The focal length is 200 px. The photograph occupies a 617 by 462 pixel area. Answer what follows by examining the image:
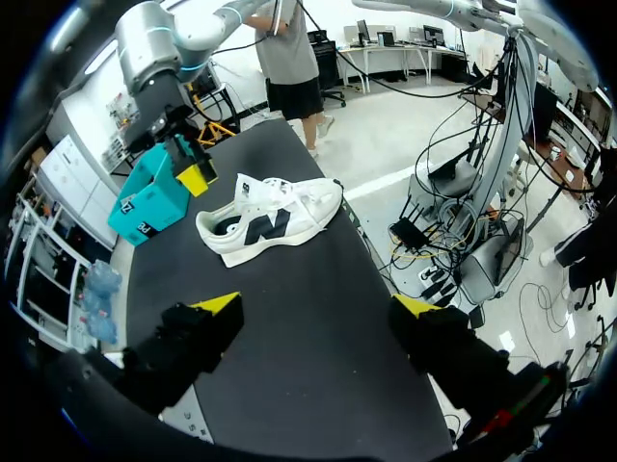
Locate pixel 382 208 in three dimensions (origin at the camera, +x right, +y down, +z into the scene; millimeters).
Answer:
(415, -109, 1172)

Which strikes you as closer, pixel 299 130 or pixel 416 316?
pixel 416 316

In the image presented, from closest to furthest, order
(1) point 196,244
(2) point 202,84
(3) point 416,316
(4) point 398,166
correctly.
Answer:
(3) point 416,316
(1) point 196,244
(4) point 398,166
(2) point 202,84

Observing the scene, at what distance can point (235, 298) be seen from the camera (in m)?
0.10

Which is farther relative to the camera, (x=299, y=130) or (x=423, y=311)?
(x=299, y=130)

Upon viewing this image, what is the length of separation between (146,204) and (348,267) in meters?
0.56

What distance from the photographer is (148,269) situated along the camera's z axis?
449 mm

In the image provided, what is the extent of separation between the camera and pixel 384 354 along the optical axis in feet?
0.81

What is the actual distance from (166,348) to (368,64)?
4083 millimetres

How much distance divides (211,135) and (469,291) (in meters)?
3.20

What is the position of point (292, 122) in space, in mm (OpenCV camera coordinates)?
(-262, -1326, 2349)

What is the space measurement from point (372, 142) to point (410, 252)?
1252 millimetres

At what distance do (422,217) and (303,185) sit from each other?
90.4cm

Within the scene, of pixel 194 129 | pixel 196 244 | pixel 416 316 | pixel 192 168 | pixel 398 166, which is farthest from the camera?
pixel 398 166

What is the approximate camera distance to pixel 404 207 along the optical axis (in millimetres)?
1063

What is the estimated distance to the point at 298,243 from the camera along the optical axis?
15.22 inches

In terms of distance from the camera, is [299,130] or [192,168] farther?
[299,130]

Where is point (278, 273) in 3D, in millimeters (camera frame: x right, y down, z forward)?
(-64, 87, 364)

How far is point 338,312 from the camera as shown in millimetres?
302

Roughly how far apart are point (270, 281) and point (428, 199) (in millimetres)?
906

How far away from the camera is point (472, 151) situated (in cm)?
82.4

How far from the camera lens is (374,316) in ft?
0.93

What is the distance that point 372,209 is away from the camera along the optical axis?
1.31 metres
